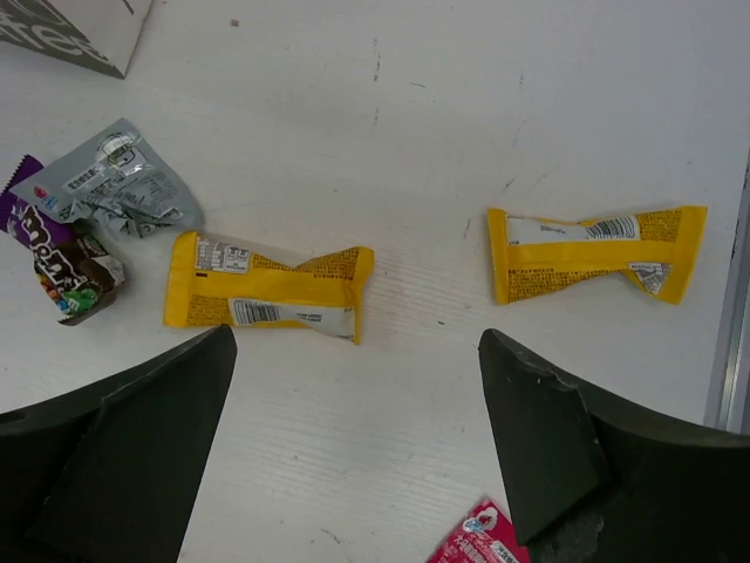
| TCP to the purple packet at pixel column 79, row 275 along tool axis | 104 mm. |
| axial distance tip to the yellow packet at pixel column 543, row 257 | 121 mm. |
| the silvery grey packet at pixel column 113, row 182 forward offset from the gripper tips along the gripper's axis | 170 mm. |
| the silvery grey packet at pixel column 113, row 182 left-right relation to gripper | Left. |
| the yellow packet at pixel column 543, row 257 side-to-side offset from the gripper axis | Right: 113 mm. |
